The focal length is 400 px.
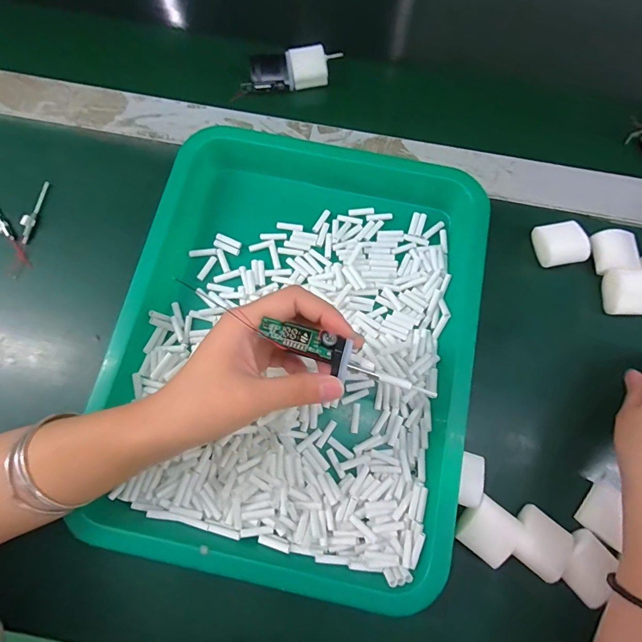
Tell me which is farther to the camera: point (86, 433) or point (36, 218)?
point (36, 218)

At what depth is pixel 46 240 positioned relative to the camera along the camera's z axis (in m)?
0.357

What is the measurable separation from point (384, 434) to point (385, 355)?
59 millimetres

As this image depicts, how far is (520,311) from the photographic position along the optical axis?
33.6cm

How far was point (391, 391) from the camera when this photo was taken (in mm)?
310

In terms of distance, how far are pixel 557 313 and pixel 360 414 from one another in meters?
0.187

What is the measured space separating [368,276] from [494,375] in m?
0.129

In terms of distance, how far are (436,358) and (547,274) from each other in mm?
130

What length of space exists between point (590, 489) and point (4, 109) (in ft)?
2.023

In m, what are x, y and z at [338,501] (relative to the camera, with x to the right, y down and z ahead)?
(0.013, 0.128, 0.286)

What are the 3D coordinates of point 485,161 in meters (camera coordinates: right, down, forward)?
(0.153, -0.149, 0.375)

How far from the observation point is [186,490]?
0.283 meters

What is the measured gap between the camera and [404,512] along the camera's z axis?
28.1cm

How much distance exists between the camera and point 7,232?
0.349 meters

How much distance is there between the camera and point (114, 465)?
22.5cm

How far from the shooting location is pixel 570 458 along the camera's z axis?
1.025ft

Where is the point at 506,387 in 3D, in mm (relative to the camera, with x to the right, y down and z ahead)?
(148, 53, 321)

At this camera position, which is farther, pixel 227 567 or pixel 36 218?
pixel 36 218

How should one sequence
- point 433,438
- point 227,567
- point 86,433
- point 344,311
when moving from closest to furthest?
1. point 86,433
2. point 227,567
3. point 433,438
4. point 344,311

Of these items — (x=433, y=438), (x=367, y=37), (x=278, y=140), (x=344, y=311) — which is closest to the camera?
(x=433, y=438)

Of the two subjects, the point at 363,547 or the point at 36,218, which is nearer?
the point at 363,547

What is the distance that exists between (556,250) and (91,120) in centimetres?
43.6

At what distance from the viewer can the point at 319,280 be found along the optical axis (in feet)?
1.098
